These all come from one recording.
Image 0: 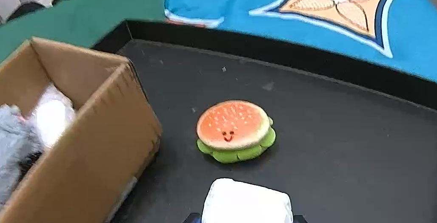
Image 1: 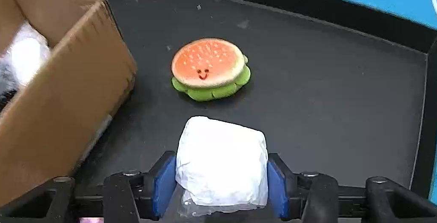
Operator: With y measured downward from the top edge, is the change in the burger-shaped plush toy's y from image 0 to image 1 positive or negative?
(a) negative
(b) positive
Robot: a
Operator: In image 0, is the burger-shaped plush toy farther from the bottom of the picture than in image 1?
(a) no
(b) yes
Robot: a
